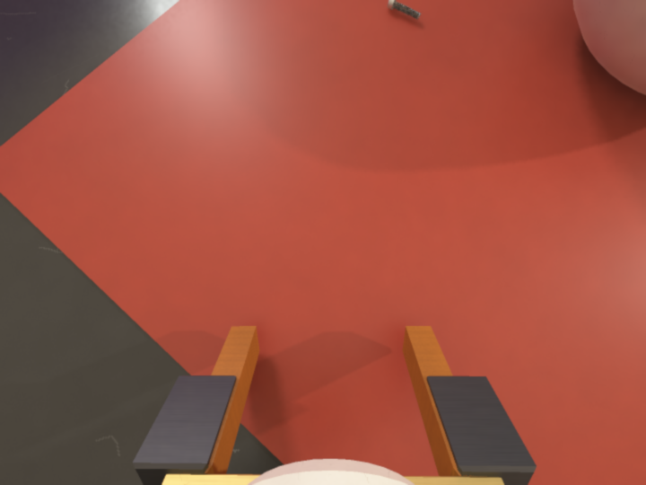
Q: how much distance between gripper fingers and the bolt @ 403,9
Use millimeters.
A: 206 mm
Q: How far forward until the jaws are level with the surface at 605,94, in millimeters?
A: 101 mm
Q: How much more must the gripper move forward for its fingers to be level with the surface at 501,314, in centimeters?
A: 1.5 cm
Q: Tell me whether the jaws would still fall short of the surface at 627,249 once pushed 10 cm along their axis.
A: no
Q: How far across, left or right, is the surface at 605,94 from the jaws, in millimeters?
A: right by 168 mm
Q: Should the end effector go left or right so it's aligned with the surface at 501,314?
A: right
